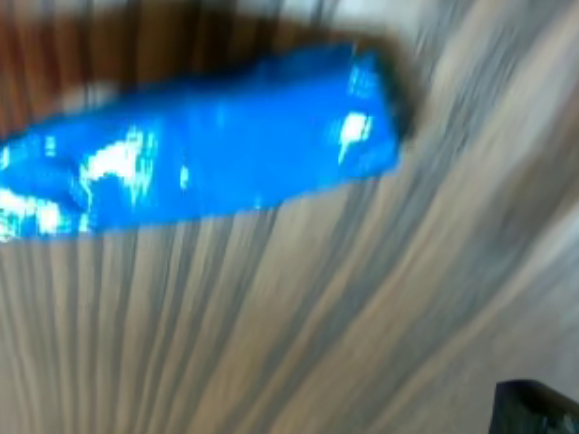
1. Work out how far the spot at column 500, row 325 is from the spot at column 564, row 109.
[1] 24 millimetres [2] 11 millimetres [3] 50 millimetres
[3]
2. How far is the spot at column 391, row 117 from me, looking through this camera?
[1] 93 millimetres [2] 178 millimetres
[1]
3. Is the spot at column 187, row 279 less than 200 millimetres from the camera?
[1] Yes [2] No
[1]
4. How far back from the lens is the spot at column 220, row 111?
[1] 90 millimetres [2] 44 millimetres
[1]
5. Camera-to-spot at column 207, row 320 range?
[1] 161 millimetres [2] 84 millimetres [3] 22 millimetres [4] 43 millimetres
[1]
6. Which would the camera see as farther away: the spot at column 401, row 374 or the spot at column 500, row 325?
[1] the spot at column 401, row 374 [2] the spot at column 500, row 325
[1]
